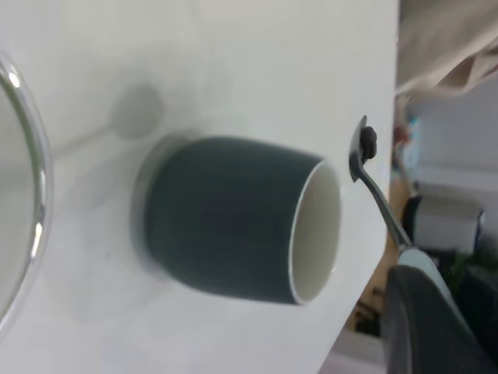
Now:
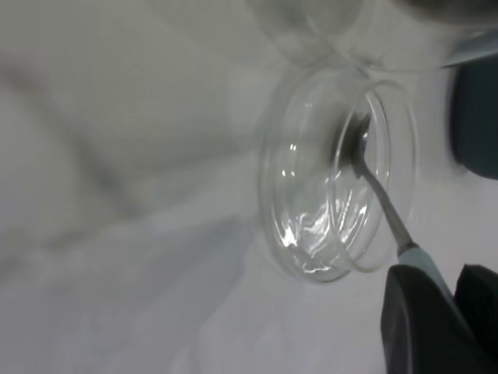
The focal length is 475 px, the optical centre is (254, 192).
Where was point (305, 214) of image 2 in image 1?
out of view
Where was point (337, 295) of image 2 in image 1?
out of view
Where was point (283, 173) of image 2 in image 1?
out of view
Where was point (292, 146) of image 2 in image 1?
out of view
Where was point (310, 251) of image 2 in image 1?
out of view
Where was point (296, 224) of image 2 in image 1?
out of view
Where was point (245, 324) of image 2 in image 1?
out of view
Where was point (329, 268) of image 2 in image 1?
out of view
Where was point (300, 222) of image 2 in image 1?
out of view
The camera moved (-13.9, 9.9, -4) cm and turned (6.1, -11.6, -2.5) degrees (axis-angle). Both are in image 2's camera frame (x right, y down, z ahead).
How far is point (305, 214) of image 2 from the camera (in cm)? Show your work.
Same point in image 1: out of view, so can't triangulate
Estimated depth ~ 19.4 cm
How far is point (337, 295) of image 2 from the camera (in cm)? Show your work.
Same point in image 1: out of view, so can't triangulate
Estimated depth ~ 22.0 cm
